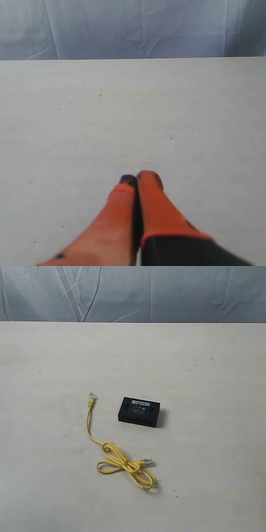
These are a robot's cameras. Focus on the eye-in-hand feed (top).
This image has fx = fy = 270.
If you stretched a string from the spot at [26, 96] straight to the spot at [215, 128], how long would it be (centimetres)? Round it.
About 35cm apart.
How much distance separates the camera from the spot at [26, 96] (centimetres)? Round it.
About 53cm from the camera.
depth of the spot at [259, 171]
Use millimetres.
377mm.
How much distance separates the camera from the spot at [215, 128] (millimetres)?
The depth is 454mm.
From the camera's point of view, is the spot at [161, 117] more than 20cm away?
yes
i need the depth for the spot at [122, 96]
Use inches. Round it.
It's about 21in away.
